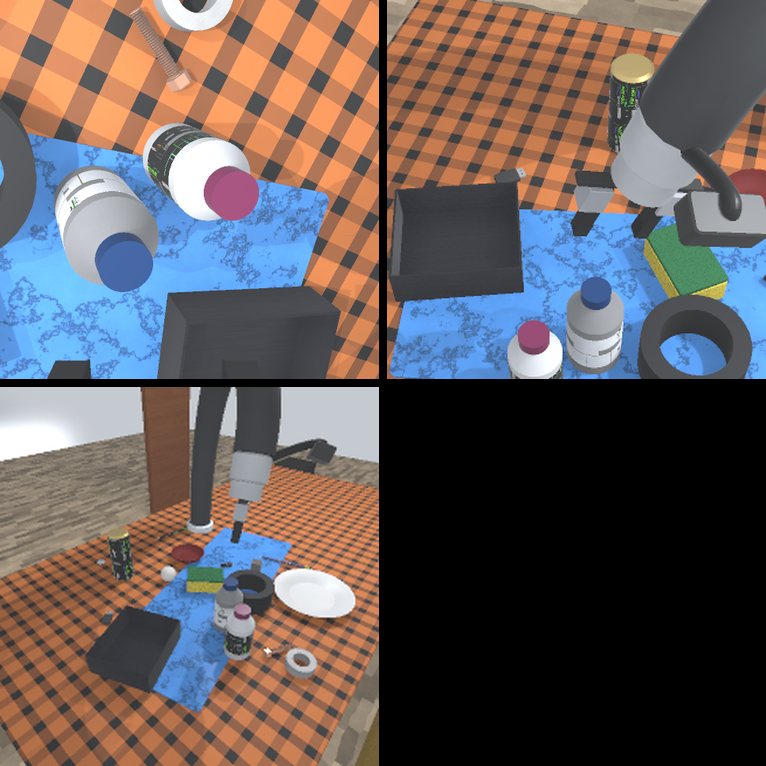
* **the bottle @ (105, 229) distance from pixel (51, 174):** 101 mm
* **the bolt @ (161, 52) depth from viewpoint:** 335 mm
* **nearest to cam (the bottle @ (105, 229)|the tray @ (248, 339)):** the bottle
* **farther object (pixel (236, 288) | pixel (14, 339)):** pixel (236, 288)
